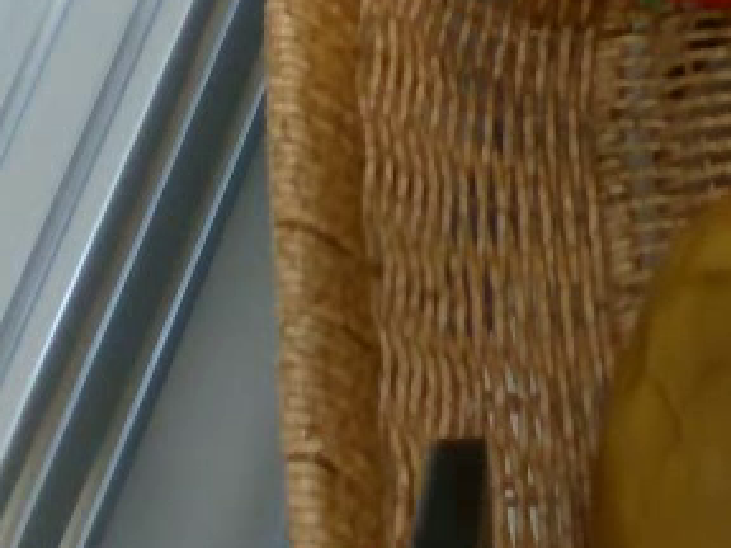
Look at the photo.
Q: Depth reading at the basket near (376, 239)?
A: approx. 30.0 centimeters
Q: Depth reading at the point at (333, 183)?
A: approx. 29.2 centimeters
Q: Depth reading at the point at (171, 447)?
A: approx. 41.8 centimeters
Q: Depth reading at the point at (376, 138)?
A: approx. 30.8 centimeters
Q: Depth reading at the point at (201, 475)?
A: approx. 41.1 centimeters
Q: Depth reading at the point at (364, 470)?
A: approx. 27.4 centimeters
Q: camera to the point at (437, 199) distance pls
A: approx. 31.6 centimeters
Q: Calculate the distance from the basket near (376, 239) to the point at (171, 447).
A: approx. 14.0 centimeters
